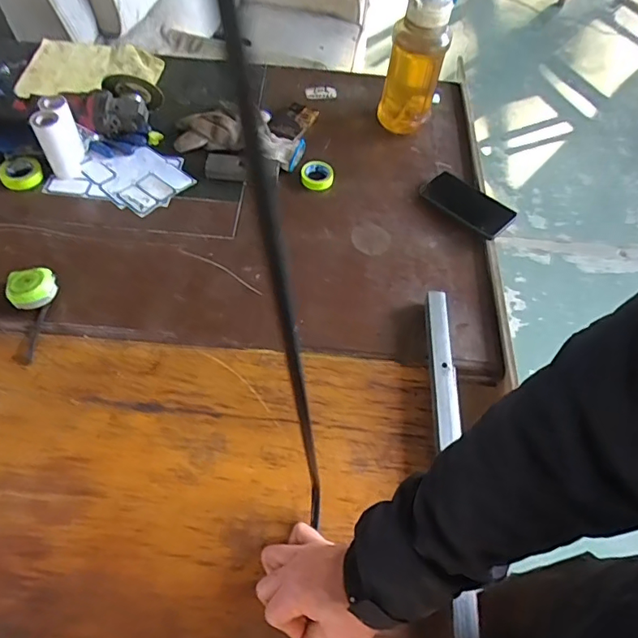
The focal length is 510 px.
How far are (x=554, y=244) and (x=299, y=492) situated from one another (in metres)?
1.591

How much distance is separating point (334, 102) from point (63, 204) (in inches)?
21.97

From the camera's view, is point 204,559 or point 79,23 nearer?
point 204,559

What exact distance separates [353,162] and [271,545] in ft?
2.185

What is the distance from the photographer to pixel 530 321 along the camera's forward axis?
167.8 centimetres

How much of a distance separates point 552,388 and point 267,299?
476 millimetres

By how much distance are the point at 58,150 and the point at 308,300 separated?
513 millimetres

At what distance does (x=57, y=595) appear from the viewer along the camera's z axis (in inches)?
20.95

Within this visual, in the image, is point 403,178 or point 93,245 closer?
point 93,245

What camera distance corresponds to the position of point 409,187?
88.2 cm

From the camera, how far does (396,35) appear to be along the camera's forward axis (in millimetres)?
903

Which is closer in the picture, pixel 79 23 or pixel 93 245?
pixel 93 245

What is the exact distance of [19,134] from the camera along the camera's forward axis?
901mm

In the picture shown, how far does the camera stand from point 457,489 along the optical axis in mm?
395

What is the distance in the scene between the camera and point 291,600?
1.595 ft

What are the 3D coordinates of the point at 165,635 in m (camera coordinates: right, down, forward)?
(-0.157, 0.323, 0.518)

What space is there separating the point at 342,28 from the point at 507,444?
2.235 m

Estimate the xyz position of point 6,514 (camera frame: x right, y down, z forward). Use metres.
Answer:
(-0.354, 0.221, 0.573)

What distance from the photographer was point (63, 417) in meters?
0.641

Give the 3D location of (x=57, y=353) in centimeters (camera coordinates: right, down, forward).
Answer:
(-35.3, 4.6, 68.3)

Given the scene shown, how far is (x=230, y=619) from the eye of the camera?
0.527m

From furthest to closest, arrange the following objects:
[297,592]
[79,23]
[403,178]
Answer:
[79,23]
[403,178]
[297,592]

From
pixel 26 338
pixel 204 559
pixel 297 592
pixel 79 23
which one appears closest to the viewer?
pixel 297 592
